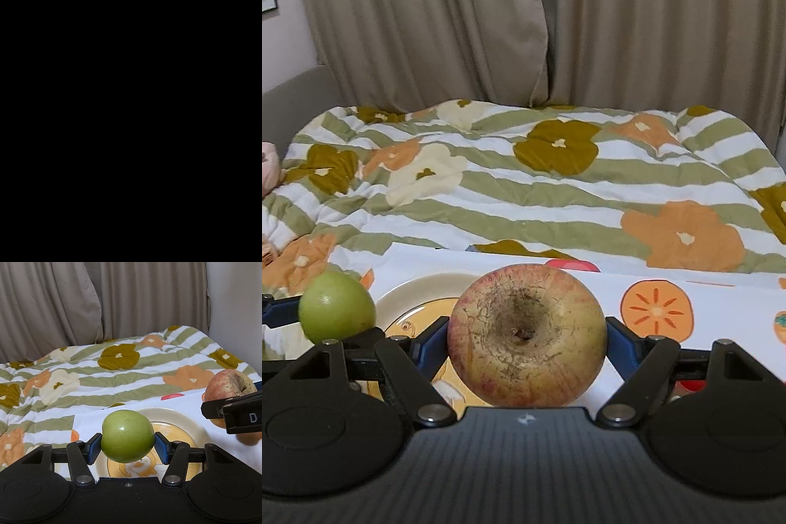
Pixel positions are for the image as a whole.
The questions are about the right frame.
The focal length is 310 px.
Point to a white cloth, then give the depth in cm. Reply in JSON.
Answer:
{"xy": [730, 307], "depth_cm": 29.4}

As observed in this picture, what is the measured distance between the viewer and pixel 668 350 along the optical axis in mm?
84

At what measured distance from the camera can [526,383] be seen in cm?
10.4

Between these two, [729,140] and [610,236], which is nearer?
[610,236]

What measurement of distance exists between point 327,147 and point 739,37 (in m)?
1.64

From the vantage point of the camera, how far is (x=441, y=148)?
3.015 ft

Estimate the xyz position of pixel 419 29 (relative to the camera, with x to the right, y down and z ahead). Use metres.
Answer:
(-0.430, -0.941, 0.971)

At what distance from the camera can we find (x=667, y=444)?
0.150 ft

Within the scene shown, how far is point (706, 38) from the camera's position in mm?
811

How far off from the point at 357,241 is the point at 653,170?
779mm

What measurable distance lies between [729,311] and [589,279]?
0.17 metres

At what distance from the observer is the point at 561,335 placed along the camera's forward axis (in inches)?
4.37

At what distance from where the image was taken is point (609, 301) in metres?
0.32

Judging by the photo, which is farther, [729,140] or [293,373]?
[729,140]

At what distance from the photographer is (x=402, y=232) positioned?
72.2 cm

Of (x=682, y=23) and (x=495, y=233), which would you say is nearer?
(x=495, y=233)

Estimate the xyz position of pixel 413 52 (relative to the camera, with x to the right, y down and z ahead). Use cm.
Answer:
(-48.0, -89.9, 107.4)

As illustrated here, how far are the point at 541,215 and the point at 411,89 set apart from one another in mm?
1047
